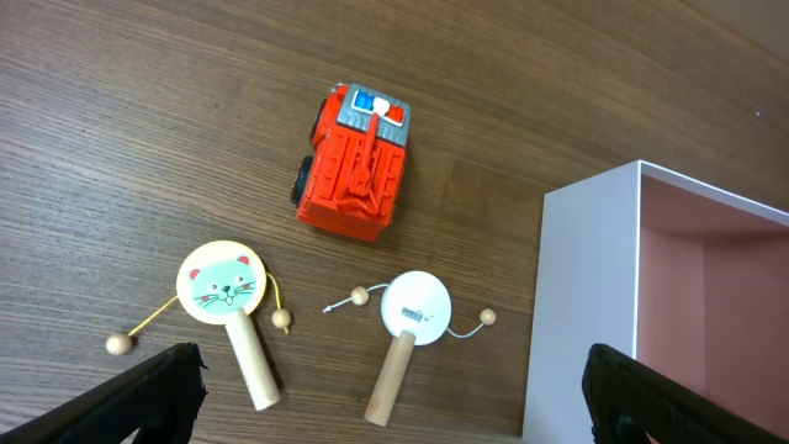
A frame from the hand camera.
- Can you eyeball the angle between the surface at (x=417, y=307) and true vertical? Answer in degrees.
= 86
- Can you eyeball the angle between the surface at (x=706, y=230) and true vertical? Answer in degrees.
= 1
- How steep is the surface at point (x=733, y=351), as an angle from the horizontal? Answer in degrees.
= 89
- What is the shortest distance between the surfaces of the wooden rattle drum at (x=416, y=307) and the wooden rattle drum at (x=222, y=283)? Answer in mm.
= 54
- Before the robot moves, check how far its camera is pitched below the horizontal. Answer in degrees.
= 69
